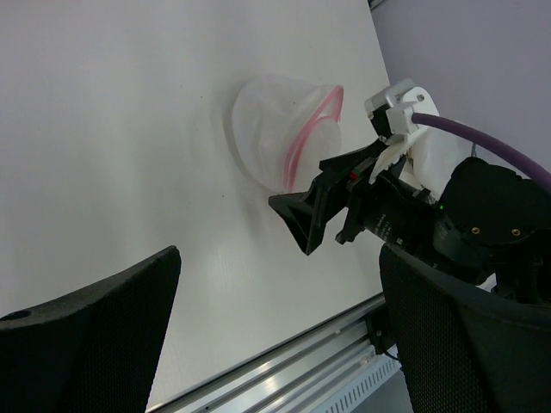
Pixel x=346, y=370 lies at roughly 0.53 metres from the camera.
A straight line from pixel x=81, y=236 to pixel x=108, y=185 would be 0.06 metres long.
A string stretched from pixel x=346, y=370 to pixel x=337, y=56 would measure 0.60 metres.
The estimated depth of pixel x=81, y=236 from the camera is 0.32 metres.
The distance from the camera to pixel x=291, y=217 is 0.35 metres.
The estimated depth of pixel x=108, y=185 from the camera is 0.35 metres.
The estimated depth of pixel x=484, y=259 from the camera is 0.22 metres.
